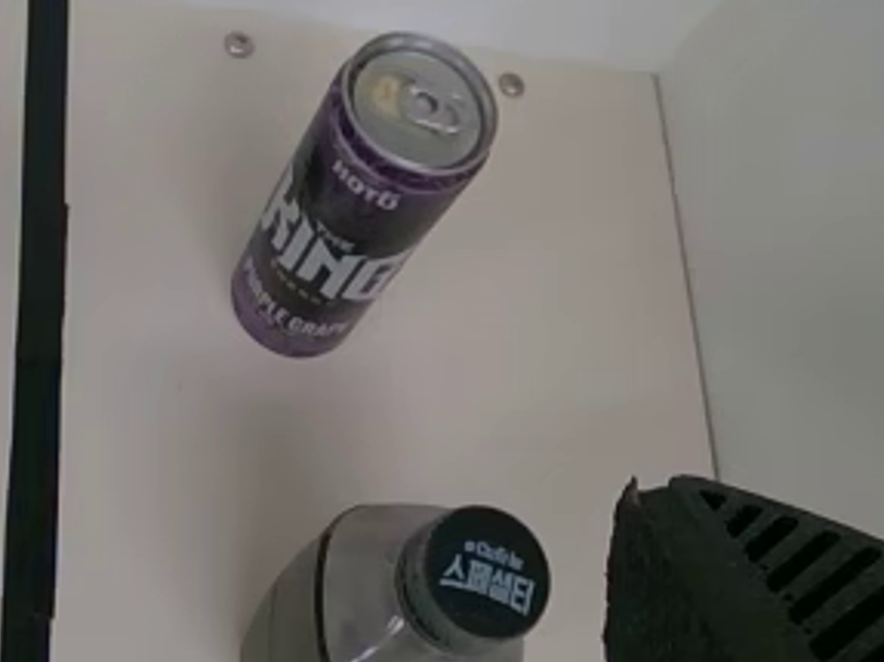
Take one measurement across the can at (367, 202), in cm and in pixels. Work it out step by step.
True span ≈ 5.1 cm
Endpoints: (297, 155), (420, 237)
Apparent span = sqrt((420 - 297)^2 + (237 - 155)^2) = 148 px
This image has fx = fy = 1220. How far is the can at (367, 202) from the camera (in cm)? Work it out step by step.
Distance = focal length * true span / apparent span = 1220 * 5.1 / 148 = 42.0 cm
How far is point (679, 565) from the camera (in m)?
0.095
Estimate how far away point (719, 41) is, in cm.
58.5
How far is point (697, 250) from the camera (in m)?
0.594
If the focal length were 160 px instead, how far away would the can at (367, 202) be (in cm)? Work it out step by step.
Distance = focal length * true span / apparent span = 160 * 5.1 / 148 = 5.5 cm
